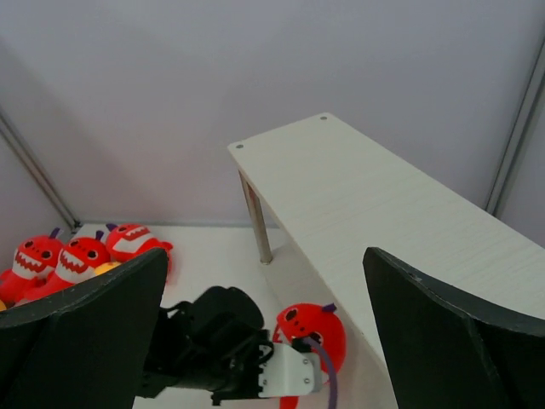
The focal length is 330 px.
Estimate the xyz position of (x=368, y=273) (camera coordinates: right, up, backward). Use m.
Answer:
(0.041, -0.029, -0.143)

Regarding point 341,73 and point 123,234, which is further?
point 123,234

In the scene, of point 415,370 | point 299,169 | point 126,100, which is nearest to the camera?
point 415,370

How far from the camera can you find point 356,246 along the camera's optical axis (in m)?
0.353

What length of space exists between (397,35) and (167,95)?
48.8 centimetres

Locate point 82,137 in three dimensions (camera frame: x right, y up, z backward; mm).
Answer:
(-495, 181, -859)

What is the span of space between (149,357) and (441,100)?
668 mm

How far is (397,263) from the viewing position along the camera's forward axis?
0.119m

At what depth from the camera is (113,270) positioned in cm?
11.1

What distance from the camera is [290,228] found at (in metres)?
0.389

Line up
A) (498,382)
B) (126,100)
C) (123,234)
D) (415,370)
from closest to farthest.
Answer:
(498,382) → (415,370) → (126,100) → (123,234)

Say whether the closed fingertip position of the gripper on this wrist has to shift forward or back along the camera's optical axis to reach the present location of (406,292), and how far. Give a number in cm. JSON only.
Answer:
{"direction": "back", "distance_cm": 4.6}

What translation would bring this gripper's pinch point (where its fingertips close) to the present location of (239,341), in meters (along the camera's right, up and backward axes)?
(-0.030, -0.117, -0.191)

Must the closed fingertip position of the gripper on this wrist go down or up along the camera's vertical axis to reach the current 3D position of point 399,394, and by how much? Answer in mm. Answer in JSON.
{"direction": "down", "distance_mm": 42}

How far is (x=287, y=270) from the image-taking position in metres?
0.705

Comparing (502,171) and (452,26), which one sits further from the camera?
(502,171)

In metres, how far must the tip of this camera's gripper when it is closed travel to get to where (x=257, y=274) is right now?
0.655

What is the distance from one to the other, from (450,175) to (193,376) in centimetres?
69.1

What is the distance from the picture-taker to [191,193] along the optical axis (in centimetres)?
92.5

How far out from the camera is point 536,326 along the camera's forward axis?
0.065 meters

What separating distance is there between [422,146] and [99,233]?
842 mm

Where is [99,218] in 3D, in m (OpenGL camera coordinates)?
(-0.554, -0.036, -1.059)

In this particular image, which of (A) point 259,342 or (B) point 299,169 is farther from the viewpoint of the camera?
(B) point 299,169

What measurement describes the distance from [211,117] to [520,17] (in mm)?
601

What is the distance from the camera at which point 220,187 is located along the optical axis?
0.894 meters

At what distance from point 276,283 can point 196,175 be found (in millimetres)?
373

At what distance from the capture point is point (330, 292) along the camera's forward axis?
1.043 ft
